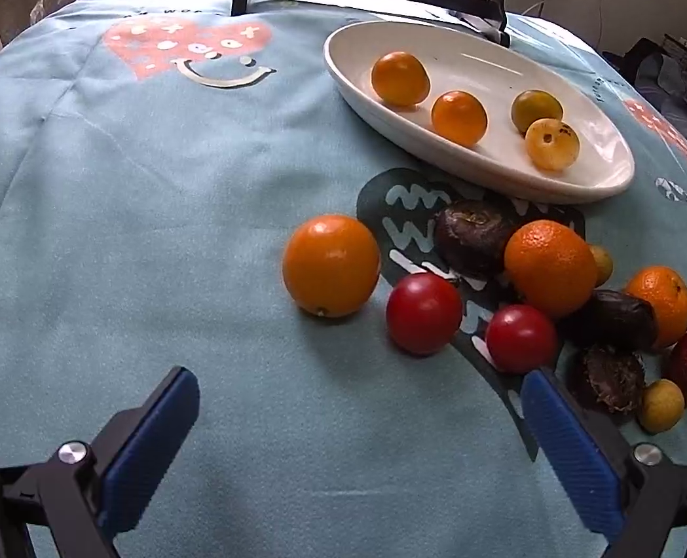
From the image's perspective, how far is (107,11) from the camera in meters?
0.327

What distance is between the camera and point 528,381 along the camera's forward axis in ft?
0.365

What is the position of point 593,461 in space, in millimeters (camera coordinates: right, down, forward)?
(54, 41, 69)

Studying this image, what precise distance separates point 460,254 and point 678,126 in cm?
113.0

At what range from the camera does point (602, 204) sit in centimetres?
24.0

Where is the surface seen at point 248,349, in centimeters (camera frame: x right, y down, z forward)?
(-3.5, 2.6, 14.5)

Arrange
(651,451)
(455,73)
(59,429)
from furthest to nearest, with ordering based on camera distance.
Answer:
(455,73) → (59,429) → (651,451)

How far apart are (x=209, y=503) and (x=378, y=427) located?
6.4 centimetres

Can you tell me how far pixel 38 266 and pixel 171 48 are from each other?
226 mm

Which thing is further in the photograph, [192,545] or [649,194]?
[649,194]

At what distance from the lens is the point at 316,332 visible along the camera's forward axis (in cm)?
15.4

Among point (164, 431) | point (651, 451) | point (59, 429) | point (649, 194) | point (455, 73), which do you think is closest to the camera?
point (651, 451)

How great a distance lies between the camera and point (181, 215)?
17.5 centimetres

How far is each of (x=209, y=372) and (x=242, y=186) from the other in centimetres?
9.8

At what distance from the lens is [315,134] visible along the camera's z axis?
23.4 centimetres

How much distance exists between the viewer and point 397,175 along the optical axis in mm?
213

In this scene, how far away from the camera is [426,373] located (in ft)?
0.496

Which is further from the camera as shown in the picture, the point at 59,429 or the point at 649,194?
the point at 649,194

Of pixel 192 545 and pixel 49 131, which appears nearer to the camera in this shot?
pixel 192 545

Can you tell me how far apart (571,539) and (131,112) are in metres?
0.319

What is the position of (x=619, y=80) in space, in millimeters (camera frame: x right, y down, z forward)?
(443, -312, 475)

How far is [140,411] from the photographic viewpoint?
0.283 feet

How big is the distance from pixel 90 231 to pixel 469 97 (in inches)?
8.77
